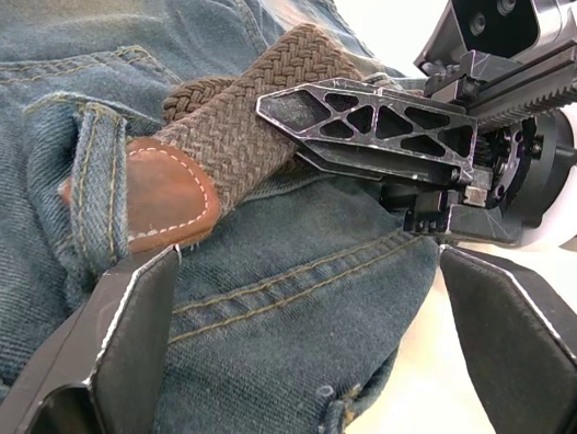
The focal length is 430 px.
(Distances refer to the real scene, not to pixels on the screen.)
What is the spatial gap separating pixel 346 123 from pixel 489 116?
4.7cm

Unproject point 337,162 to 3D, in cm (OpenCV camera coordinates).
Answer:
(1.6, -1.7, 14.0)

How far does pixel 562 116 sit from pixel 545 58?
3.7 centimetres

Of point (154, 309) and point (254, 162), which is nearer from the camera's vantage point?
point (154, 309)

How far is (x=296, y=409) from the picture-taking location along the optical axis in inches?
4.03

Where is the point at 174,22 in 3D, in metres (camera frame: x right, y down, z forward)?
(-0.058, -0.099, 0.220)

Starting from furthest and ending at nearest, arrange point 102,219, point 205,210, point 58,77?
1. point 58,77
2. point 205,210
3. point 102,219

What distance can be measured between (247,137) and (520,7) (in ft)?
0.344

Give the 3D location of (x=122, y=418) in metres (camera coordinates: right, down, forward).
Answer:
(-0.025, 0.031, 0.064)

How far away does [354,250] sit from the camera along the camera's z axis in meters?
0.159

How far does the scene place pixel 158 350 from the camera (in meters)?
0.080

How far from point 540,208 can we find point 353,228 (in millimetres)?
65

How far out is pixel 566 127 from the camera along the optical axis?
0.151 metres

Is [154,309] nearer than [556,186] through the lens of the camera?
Yes

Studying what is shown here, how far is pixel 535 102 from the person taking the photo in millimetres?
125

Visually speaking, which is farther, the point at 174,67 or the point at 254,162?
the point at 174,67

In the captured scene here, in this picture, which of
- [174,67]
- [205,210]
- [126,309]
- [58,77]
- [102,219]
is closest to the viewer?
[126,309]

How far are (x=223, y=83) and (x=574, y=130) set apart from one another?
0.122 m

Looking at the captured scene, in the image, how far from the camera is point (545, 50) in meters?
0.124

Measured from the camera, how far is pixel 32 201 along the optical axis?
0.101 metres

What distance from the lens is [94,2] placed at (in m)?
0.192

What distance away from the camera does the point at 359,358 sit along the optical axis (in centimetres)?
12.9

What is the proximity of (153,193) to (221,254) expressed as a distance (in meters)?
0.027
